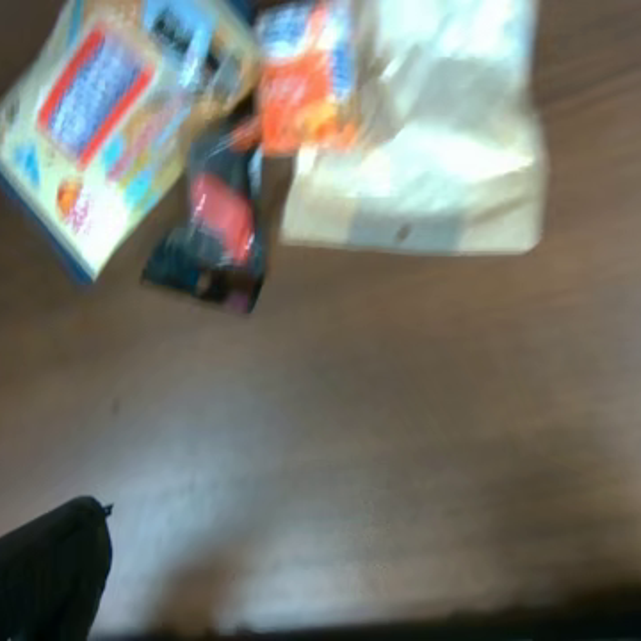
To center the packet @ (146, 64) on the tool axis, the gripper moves 15.0 cm to the left and 6.6 cm up.
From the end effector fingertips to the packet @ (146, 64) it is 35.6 cm.
